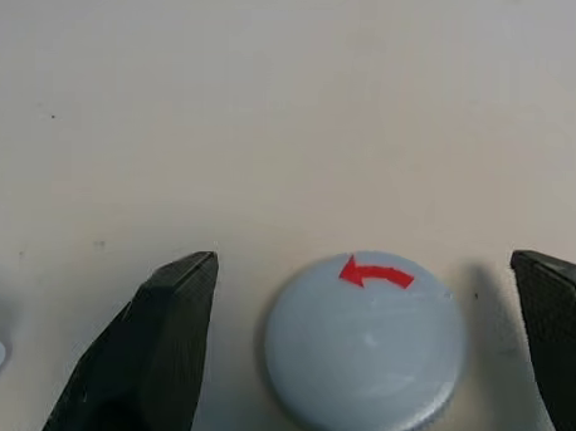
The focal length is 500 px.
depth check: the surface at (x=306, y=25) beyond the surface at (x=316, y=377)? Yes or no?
Yes
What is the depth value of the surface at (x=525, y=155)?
About 147 mm
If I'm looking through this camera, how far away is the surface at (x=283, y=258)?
About 139 mm
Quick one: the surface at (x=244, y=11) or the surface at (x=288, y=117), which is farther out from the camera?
The surface at (x=244, y=11)
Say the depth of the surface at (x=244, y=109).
About 182 mm
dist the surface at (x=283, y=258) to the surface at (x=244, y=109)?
About 67 mm
